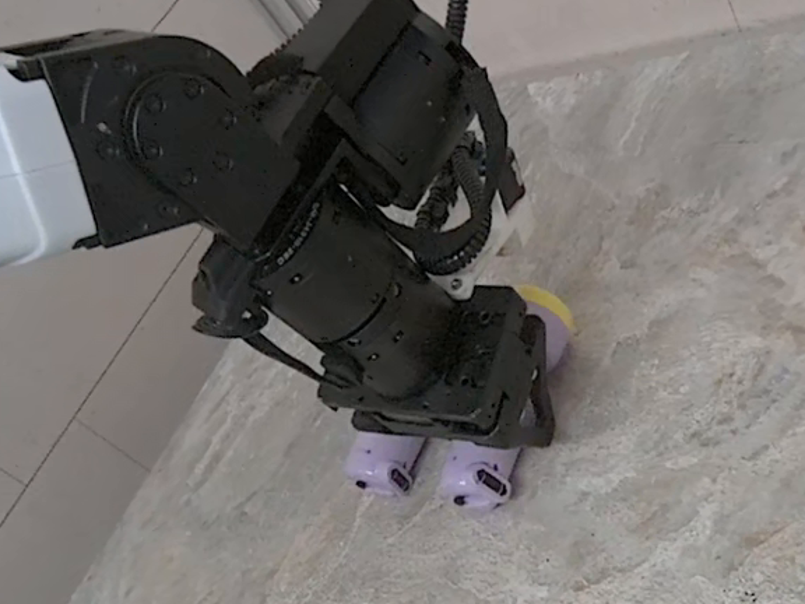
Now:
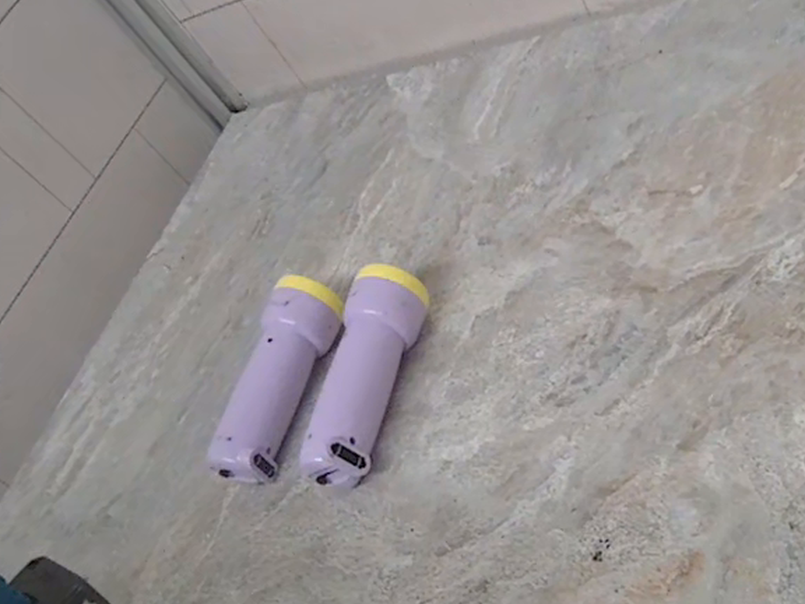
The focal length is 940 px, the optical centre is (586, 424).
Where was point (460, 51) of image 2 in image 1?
[602, 61]
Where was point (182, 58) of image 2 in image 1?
hidden
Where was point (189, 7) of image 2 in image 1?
hidden
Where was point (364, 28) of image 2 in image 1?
[506, 35]
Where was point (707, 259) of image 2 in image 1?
out of view
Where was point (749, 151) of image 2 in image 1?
out of view
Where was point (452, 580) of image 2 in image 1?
out of view
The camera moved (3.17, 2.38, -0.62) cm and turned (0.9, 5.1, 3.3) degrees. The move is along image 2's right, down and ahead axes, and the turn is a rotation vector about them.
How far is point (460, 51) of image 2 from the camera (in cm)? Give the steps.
In image 1: (602, 61)
Lens distortion: small, but non-square pixels can throw off triangulation
Estimated depth ≈ 75.8 cm
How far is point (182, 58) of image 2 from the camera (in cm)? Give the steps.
In image 1: hidden, so can't triangulate
Estimated depth ≈ 85.7 cm
